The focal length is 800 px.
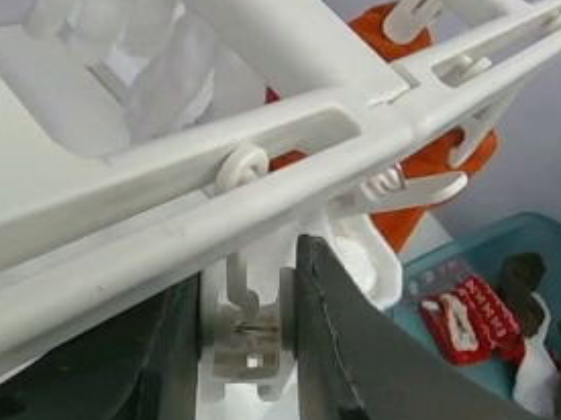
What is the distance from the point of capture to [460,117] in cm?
18.3

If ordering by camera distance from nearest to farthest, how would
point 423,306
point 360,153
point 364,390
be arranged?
point 364,390 → point 360,153 → point 423,306

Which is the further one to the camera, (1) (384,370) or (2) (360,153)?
(2) (360,153)

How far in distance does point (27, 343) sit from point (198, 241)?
0.027 metres

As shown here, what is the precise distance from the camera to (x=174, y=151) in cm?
11.2

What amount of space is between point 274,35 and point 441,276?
2.189 feet

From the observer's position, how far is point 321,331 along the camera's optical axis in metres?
0.105

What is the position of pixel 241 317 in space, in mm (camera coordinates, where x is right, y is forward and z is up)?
(-6, 126, -17)

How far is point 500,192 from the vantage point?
914 millimetres

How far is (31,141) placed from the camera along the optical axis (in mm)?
98

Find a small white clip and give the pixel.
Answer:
(251, 349)

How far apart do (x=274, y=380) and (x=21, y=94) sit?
23.39 inches

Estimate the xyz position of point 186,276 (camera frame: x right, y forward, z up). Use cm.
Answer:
(-1.4, 11.9, -1.0)

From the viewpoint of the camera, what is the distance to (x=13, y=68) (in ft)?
2.217

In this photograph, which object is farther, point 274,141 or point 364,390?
point 274,141

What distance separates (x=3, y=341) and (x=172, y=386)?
30mm

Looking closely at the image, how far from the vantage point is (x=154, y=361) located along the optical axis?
0.309ft

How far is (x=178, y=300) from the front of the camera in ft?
0.384
